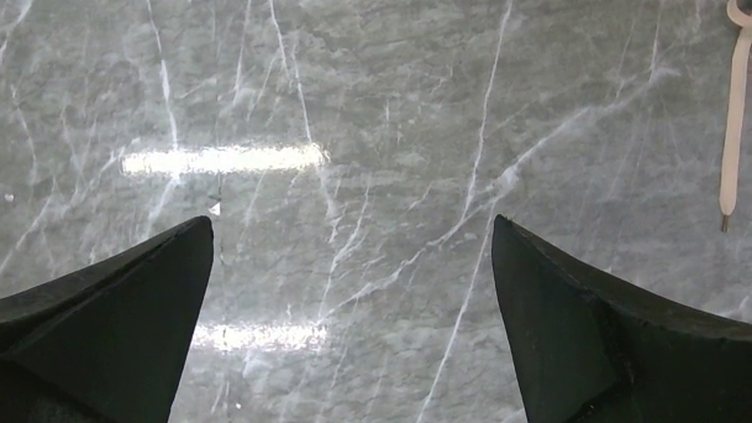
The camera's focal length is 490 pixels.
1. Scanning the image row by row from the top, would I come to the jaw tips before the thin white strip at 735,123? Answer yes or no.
No.
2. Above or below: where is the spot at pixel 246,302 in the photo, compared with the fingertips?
In the photo, the spot at pixel 246,302 is below the fingertips.
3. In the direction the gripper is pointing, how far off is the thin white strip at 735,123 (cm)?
Close to 18.2 centimetres.
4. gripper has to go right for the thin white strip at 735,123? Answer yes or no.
yes
